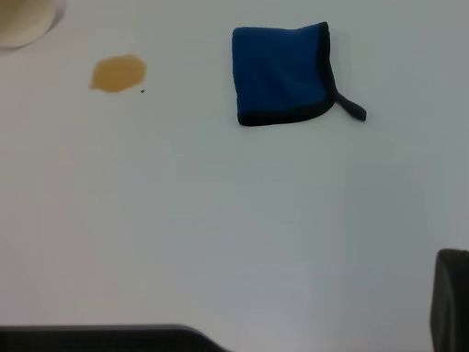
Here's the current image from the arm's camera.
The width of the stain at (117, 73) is 2.3 in.
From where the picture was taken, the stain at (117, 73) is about 24.0 in away.
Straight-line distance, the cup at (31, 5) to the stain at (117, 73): 5.4 in.
